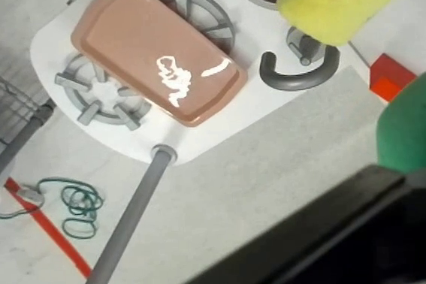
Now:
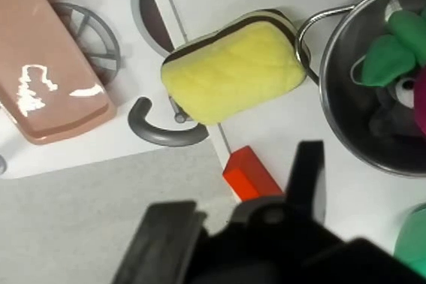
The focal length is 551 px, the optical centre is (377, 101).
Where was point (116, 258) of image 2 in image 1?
[294, 206]
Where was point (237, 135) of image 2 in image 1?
[371, 47]
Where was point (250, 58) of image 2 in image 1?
out of view
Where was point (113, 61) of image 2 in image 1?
[227, 29]
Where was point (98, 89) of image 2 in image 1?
[224, 61]
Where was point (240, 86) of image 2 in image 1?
out of view
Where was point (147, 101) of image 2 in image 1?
[271, 54]
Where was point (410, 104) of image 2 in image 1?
out of view
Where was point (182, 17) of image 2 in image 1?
out of view
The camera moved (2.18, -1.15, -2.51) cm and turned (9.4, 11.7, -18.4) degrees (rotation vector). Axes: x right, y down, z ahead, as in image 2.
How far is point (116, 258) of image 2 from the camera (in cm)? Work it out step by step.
Same point in image 1: (294, 206)
Lens distortion: small
Corrected for the turn = (294, 206) rotated by (-9.4, -11.7, 18.4) degrees = (121, 257)
Parallax in x = 121 − 116 = 5 px, too small to triangulate
Depth ≈ 145.7 cm
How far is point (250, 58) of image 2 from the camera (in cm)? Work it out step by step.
Same point in image 1: out of view, so can't triangulate
Depth ≈ 31.0 cm
